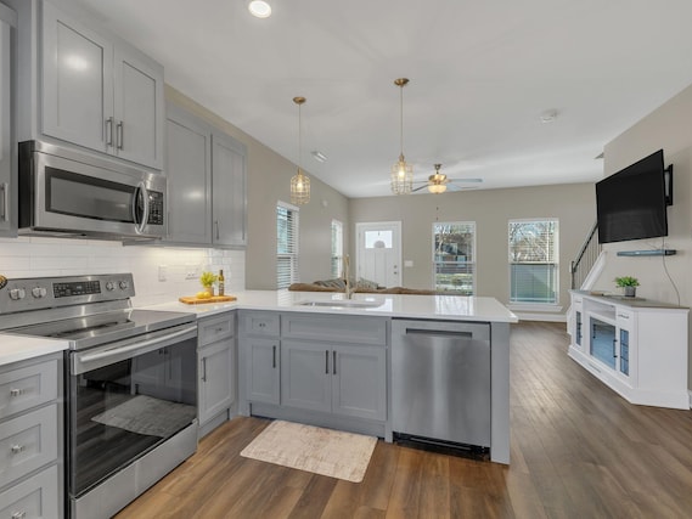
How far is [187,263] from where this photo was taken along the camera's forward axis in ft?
9.87

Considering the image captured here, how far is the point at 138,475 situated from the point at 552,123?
478cm

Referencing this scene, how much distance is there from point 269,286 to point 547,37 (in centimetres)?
362

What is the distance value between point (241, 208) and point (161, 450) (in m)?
2.05

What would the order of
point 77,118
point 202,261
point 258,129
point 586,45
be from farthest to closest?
point 258,129 > point 202,261 > point 586,45 > point 77,118

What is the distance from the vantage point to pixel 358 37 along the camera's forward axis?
232cm

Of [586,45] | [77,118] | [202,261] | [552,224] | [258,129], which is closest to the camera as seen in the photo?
[77,118]

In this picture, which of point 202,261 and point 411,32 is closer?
point 411,32

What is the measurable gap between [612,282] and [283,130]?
4.51m

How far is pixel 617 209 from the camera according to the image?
407 cm

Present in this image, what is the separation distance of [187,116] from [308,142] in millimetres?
1967

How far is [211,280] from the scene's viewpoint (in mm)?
2863

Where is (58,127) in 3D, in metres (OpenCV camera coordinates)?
(-1.43, -0.66, 1.66)

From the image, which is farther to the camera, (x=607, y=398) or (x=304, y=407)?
(x=607, y=398)

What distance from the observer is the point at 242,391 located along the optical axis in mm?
2738

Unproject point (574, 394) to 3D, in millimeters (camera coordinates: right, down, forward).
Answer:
(2144, 1271, 3384)

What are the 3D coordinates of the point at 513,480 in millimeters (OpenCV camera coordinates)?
(953, 1264, 2034)

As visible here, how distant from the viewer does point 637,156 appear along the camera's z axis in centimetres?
400

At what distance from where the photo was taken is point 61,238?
6.52ft

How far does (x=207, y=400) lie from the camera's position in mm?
2382

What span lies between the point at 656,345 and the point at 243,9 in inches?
164

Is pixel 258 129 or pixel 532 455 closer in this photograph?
pixel 532 455

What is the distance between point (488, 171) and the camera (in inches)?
235
